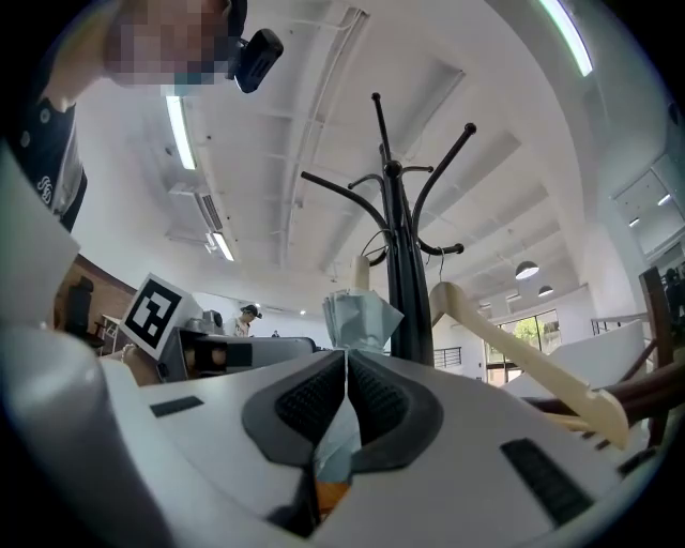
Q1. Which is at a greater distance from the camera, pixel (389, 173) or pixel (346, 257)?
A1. pixel (346, 257)

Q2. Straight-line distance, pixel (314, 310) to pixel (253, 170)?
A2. 12.5 feet

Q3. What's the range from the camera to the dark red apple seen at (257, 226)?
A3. I don't see the dark red apple anywhere in the frame.

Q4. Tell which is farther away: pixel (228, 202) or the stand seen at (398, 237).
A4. pixel (228, 202)

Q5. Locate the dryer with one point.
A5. I don't see any dryer in this image.

